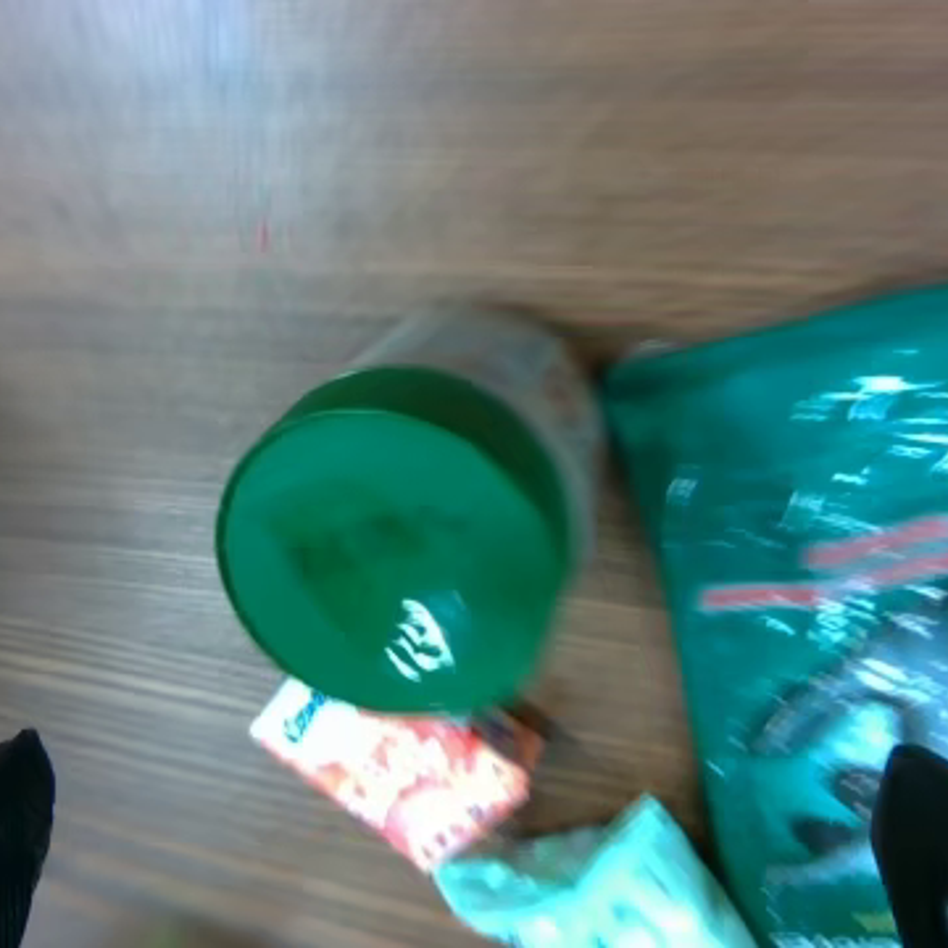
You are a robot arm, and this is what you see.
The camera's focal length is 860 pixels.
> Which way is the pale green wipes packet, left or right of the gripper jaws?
right
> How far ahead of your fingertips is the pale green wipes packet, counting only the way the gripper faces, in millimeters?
98
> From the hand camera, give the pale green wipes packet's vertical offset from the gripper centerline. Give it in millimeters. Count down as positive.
134
